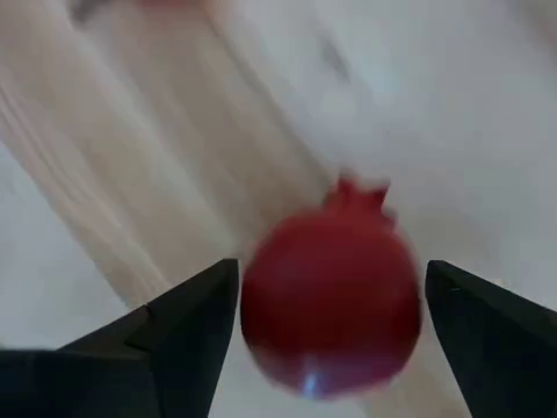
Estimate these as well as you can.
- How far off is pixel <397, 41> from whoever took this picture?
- 116 millimeters.
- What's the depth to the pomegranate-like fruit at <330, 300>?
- 84 millimeters.
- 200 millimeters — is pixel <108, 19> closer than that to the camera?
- Yes.
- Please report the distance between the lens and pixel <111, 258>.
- 129 millimeters.
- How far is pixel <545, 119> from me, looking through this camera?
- 113 millimeters.
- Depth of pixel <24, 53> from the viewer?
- 127 millimeters.
